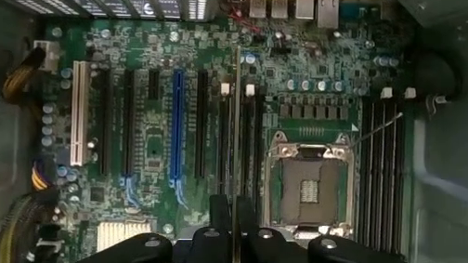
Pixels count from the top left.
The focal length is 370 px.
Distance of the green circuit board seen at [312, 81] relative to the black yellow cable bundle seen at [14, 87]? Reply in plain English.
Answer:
As the crow flies, the black yellow cable bundle seen at [14, 87] to the green circuit board seen at [312, 81] is 23.4 centimeters.
